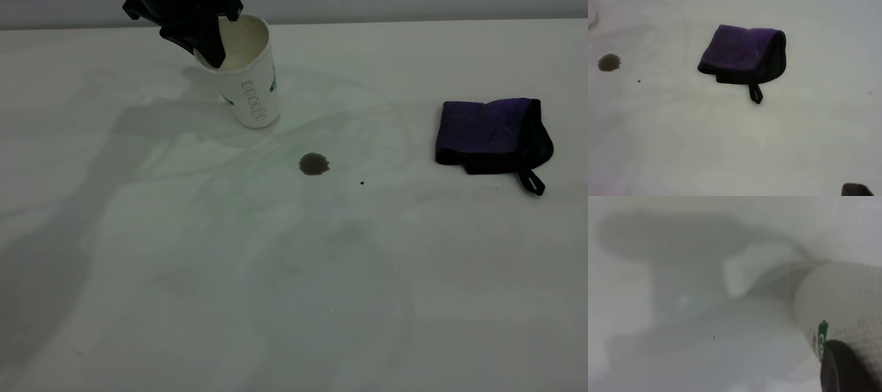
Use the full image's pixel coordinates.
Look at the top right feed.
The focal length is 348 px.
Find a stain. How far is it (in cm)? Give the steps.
Location: (610, 62)
Edge pixels: (598, 62), (620, 62)
Apparent size = 620 - 598 = 22 px
Physical size ≈ 3.6 cm
Distance = focal length * physical size / apparent size = 348 * 3.6 / 22 = 56.9 cm
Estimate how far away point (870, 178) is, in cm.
48.3
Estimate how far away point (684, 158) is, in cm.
49.9
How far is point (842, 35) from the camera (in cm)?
61.2
